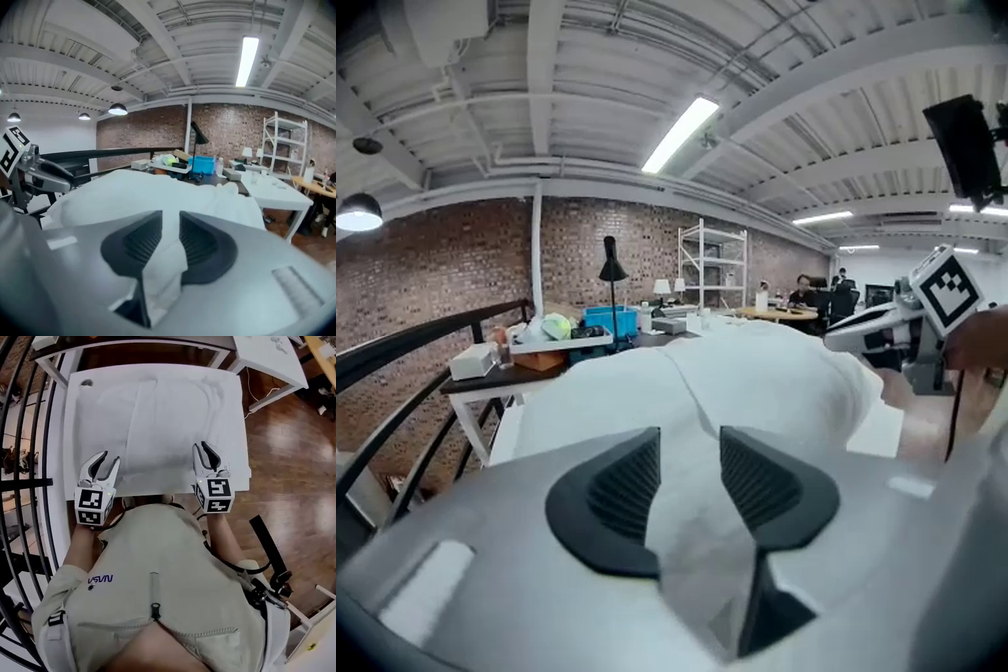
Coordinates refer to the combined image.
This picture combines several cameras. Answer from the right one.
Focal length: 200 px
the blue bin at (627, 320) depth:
113 cm.
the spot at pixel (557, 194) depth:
217 cm.
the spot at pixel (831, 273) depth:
529 cm.
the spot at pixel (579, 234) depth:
246 cm.
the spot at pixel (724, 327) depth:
127 cm.
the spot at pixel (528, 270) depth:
226 cm.
